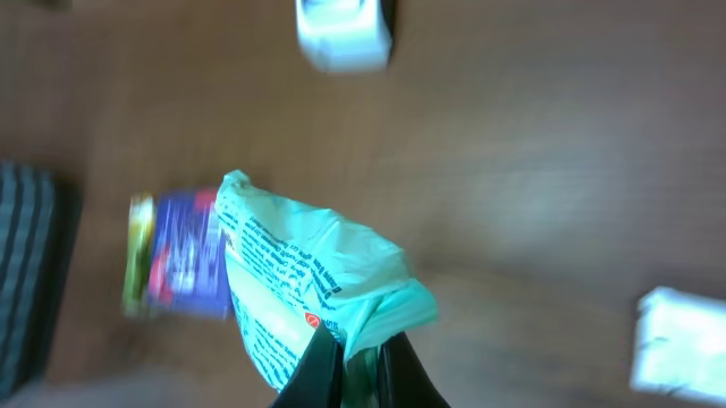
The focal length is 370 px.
> How far does the camera sit from the point at <286, 333>? No need to be exact. Say it as you would aloud.
One hundred eight millimetres
> I'm wondering how far the point at <357, 65> is from the point at <708, 319>. No need to be exact. Say it as you would aloud.
Three hundred seventy millimetres
> What's the camera depth reading for the point at <708, 319>? No need to be exact. Say it as you would aloud.
Two hundred fifty-six millimetres
> I want to know how far the point at <28, 291> is from the camera. No need to be exact. Say it as you would aloud.
Five hundred thirty-four millimetres
> How far is the point at <34, 156> from me, looking through this camera? No need to be exact. Say it as you would aloud.
Six hundred sixty-seven millimetres
> Does the gap between the lens and the point at <204, 348> exceed 700 millimetres?
No
